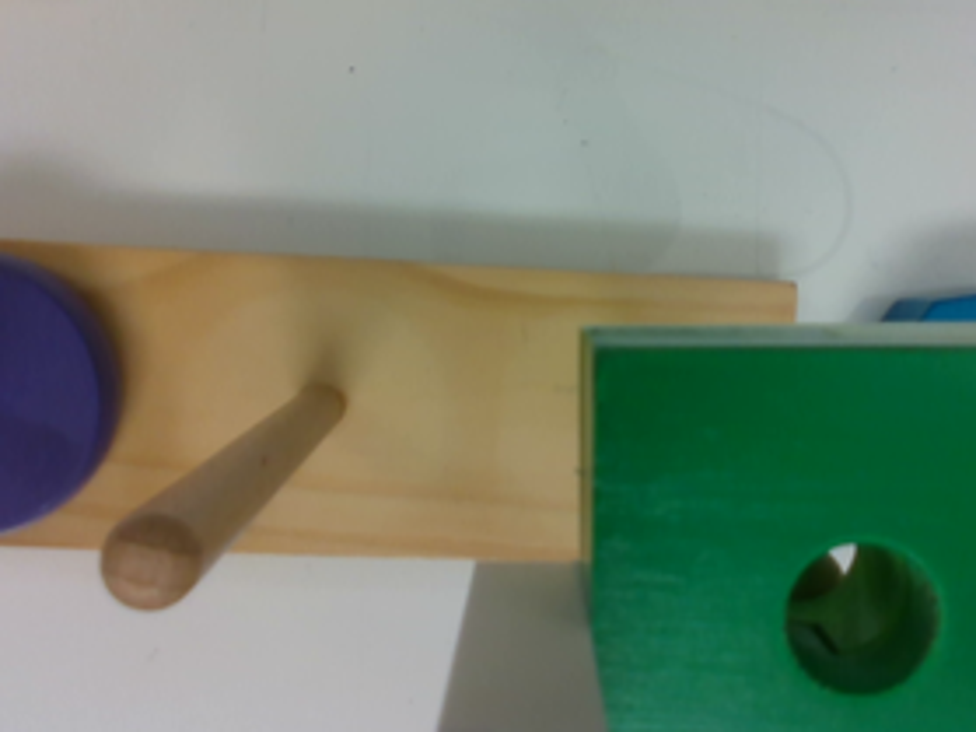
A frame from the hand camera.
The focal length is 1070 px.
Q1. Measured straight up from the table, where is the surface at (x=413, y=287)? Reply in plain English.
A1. It's 20 millimetres up.

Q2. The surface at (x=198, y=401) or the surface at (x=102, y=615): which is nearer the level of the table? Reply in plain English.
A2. It's the surface at (x=102, y=615).

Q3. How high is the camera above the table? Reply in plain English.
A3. The camera is at 334 millimetres.

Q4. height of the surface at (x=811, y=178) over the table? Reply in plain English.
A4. Its height is 0 millimetres.

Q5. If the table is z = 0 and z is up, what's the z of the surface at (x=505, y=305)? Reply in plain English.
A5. Its height is 20 millimetres.

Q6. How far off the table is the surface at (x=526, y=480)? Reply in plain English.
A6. Its height is 19 millimetres.

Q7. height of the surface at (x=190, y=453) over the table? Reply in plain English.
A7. It's 20 millimetres up.

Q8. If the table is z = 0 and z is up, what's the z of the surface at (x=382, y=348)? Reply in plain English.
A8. Its height is 20 millimetres.

